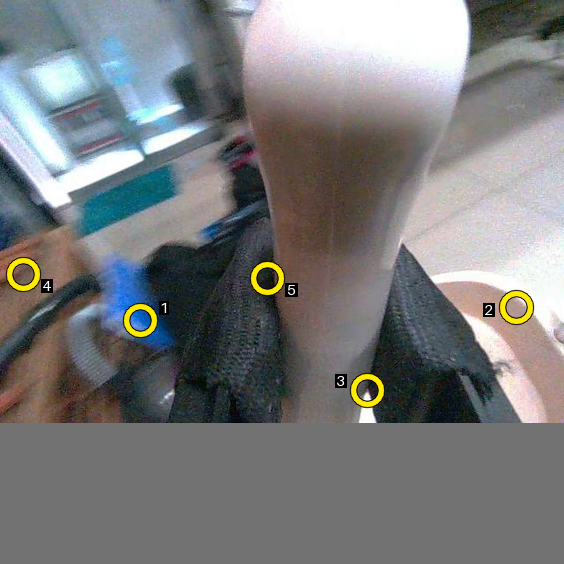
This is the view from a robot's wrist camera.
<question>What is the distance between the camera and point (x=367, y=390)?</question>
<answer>7.7 cm</answer>
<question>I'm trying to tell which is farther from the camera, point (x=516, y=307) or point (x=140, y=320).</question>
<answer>Point (x=140, y=320)</answer>
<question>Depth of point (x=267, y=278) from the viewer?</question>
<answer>6.6 cm</answer>
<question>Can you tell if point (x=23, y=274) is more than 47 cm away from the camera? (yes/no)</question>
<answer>Yes</answer>
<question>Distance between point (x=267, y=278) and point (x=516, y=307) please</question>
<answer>48.5 cm</answer>
